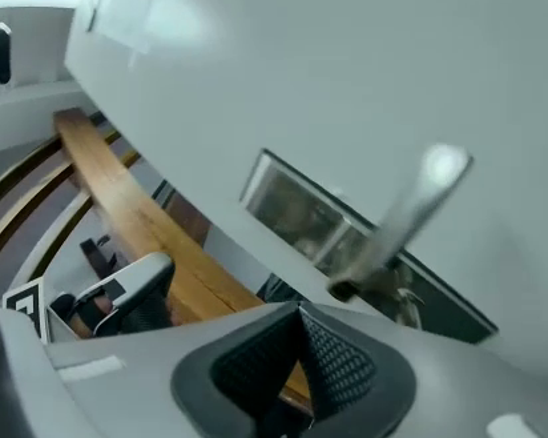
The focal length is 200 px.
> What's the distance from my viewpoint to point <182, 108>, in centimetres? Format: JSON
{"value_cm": 22.2}
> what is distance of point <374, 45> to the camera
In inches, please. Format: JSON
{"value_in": 4.4}
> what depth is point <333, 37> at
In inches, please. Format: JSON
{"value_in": 4.8}
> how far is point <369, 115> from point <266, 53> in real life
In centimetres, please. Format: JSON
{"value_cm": 11.1}
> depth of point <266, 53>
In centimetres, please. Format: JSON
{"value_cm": 15.3}
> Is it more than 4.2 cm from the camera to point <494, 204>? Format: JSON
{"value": true}
